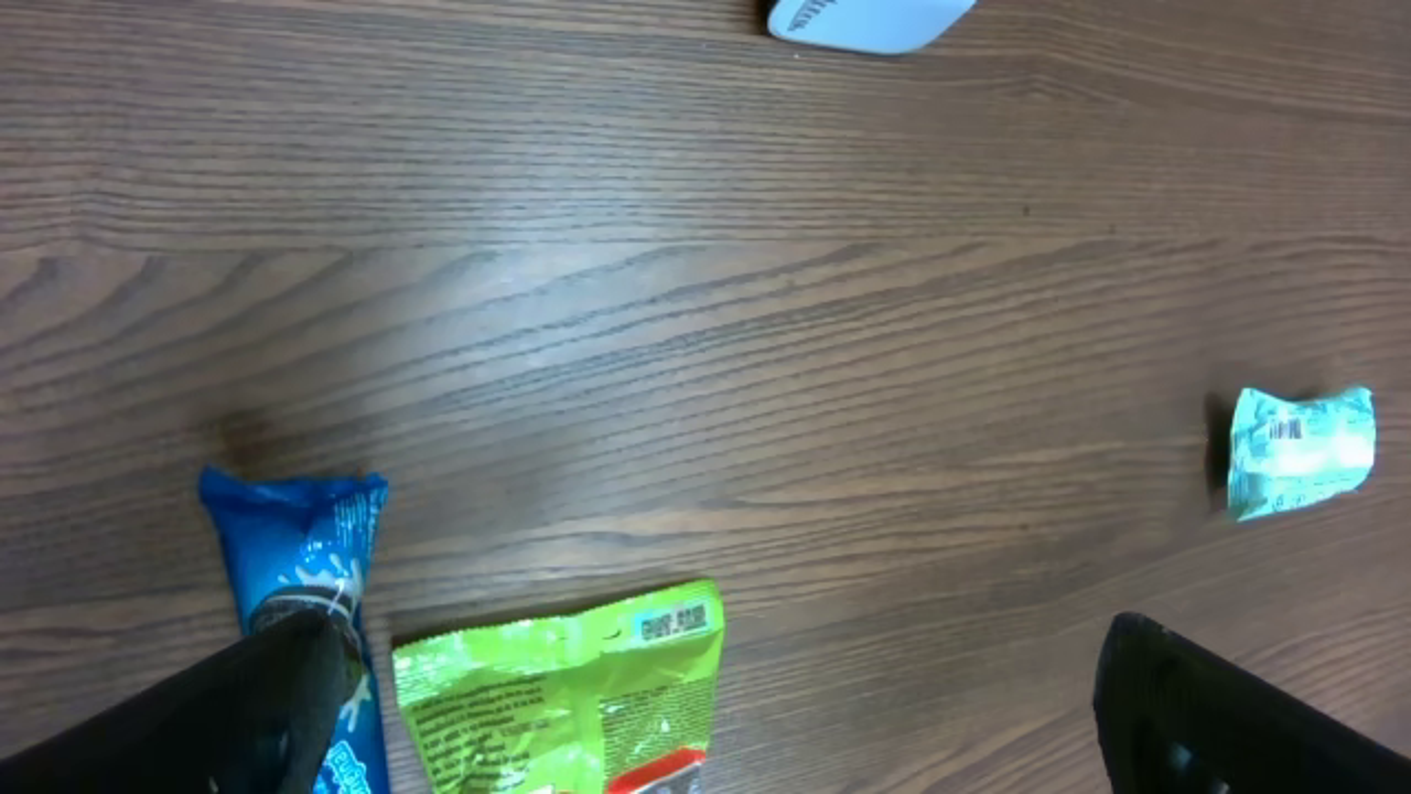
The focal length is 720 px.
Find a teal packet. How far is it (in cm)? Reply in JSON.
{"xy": [1304, 448], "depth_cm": 45.1}
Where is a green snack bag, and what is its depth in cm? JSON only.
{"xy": [561, 695], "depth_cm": 30.4}
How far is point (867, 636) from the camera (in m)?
0.378
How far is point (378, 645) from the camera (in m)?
0.291
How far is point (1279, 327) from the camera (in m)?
0.486
